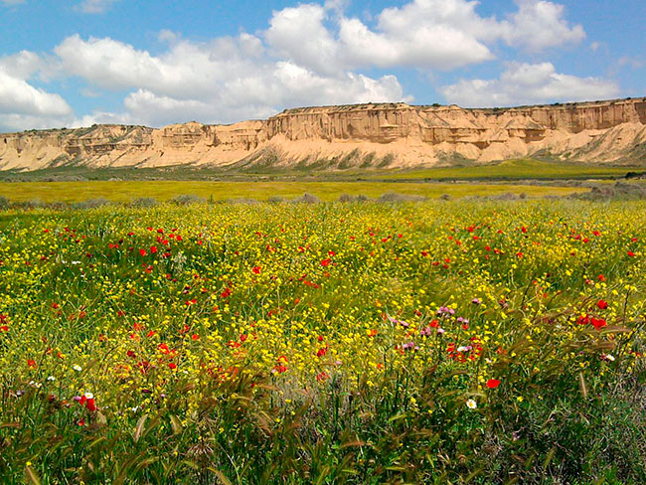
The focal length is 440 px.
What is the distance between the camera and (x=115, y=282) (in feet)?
17.9

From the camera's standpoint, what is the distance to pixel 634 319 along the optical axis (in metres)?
3.63

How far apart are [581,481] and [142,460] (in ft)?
8.16

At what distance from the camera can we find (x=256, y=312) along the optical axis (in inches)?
173

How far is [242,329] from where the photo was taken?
3.59 meters

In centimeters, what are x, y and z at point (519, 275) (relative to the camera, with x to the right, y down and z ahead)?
(308, 52, 684)

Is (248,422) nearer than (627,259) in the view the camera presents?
Yes

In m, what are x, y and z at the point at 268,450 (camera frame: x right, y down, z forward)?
(-0.32, 1.24, 2.60)

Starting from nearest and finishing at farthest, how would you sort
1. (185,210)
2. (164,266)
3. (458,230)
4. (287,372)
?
(287,372)
(164,266)
(458,230)
(185,210)

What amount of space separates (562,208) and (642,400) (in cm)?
1171

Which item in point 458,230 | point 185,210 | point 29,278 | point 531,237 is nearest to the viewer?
point 29,278

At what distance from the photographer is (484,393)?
2.74 meters

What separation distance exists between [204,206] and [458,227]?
8899 mm

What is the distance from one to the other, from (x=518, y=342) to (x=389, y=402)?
1.02m

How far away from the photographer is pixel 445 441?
8.71ft

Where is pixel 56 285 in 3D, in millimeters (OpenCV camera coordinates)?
(-3494, 566, 5719)

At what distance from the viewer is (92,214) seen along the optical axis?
1253 centimetres

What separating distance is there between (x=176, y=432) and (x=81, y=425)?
60 centimetres

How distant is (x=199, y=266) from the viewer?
264 inches

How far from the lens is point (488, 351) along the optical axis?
3.23m

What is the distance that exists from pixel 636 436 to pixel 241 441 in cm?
244

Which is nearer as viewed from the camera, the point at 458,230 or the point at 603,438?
the point at 603,438

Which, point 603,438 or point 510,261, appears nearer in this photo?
point 603,438
